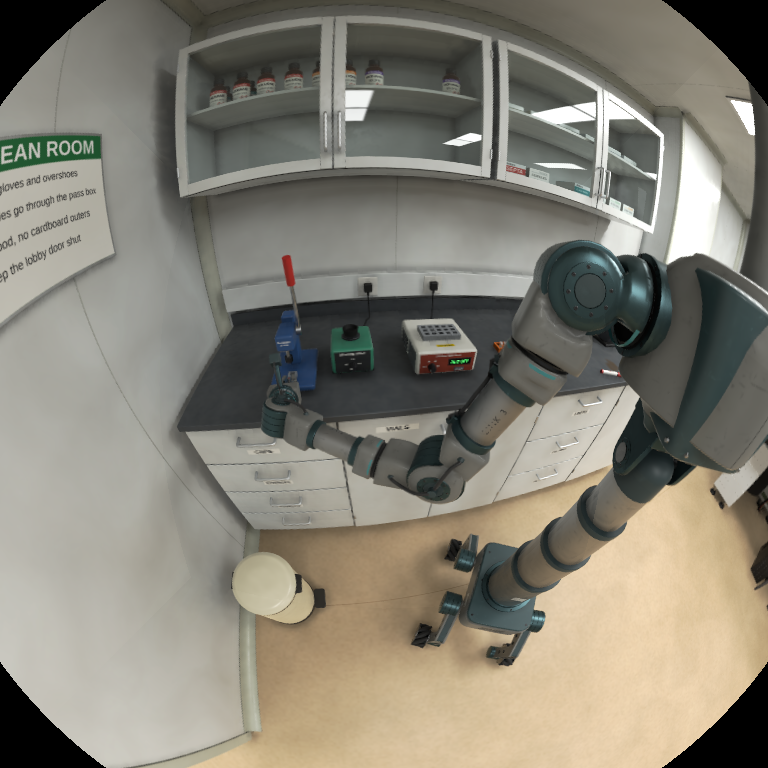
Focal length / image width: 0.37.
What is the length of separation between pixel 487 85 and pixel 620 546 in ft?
7.31

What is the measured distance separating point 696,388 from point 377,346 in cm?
95.5

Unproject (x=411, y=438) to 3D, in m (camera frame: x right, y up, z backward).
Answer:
(0.086, -0.171, -0.881)

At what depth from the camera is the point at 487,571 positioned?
78.4 centimetres

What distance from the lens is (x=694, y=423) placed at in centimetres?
16.3

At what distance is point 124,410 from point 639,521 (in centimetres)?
252.4

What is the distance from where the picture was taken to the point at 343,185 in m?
0.94

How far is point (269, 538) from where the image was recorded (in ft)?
4.07

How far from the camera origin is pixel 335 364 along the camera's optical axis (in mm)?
863

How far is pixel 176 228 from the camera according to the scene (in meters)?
0.74

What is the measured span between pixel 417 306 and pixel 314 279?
49.2 cm

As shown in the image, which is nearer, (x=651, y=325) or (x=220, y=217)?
(x=651, y=325)

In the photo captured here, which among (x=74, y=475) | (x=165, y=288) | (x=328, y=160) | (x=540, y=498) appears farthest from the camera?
(x=540, y=498)

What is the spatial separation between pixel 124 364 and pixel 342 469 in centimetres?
76.0

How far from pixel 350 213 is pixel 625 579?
7.524ft

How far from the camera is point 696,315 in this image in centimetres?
14.7

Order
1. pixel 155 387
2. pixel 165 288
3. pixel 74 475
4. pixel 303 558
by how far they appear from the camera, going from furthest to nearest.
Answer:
pixel 303 558 > pixel 165 288 > pixel 155 387 > pixel 74 475

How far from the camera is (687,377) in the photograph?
168 millimetres

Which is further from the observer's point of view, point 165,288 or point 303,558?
point 303,558

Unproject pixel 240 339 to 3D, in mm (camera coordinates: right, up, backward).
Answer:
(-613, 190, -1106)

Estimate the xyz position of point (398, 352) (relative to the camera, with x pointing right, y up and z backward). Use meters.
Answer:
(0.051, 0.112, -1.010)

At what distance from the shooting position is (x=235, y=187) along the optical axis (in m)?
0.75

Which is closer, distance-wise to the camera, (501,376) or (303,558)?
(501,376)
